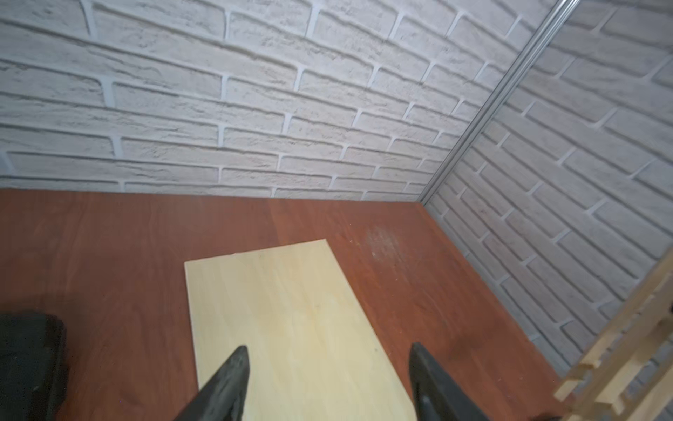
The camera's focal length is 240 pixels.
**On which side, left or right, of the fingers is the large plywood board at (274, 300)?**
Confirmed: left.

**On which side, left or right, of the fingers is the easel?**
Confirmed: right.

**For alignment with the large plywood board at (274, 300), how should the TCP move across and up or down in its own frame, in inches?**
Move the gripper 4.2 in left and 9.5 in down.

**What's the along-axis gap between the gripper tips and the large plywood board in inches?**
About 10.4 in along the axis.

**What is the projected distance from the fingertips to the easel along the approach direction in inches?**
Roughly 3.3 in ahead of the tips.

